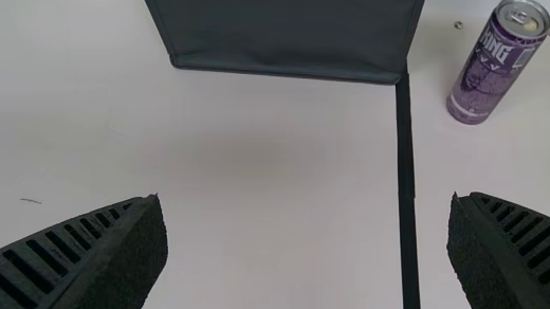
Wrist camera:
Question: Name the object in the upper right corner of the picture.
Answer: A purple drink can

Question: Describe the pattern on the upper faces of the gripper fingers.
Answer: They have a row of parallel slots separated by thin ribs.

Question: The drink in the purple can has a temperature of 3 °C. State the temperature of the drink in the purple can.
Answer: 3 °C

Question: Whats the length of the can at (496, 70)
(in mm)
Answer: 154 millimetres

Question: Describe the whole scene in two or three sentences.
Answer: A pale, mostly bare surface is seen from above, with a purple drink can at the upper right and a dark, flat-looking item at the top. A black strip runs down the surface from the dark item to the bottom edge. Two dark, slotted gripper fingers show at the lower left and lower right.

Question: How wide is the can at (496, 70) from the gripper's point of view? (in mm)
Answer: 54 millimetres

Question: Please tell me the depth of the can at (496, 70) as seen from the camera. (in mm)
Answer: 428 millimetres

